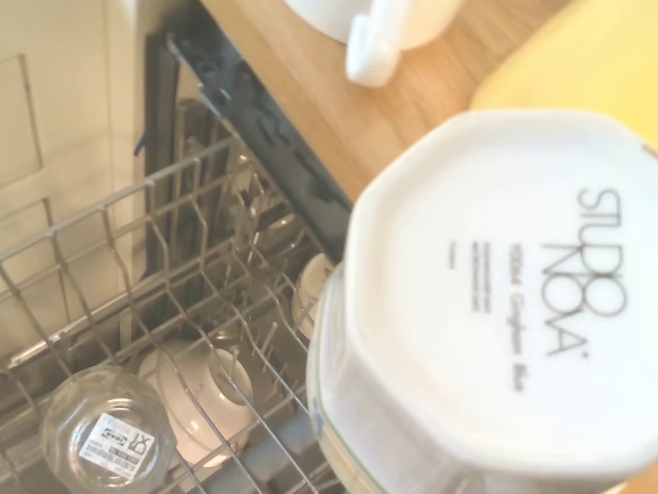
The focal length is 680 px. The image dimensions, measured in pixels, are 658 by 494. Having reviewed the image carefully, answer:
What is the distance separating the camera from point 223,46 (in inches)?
15.29

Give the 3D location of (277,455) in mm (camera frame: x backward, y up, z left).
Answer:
(-520, -160, 39)

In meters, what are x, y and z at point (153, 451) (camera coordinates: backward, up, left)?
(-0.387, -0.117, 0.100)

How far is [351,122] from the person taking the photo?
0.314 m

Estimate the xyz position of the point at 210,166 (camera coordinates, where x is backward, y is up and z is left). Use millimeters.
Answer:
(-457, 54, 80)

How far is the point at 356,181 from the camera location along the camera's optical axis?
0.315 m

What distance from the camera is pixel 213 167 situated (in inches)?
18.16

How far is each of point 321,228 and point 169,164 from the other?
0.644ft

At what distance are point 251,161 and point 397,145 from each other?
0.329 feet

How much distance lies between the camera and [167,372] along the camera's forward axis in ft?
2.501

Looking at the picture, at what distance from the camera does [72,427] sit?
0.377 metres

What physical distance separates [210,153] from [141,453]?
18.5 centimetres

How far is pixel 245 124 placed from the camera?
376mm

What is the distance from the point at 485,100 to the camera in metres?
0.320

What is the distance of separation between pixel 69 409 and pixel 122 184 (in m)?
0.217

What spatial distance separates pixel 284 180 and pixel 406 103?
0.279 feet

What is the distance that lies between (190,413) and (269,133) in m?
0.472

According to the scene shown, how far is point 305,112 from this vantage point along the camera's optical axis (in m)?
0.322
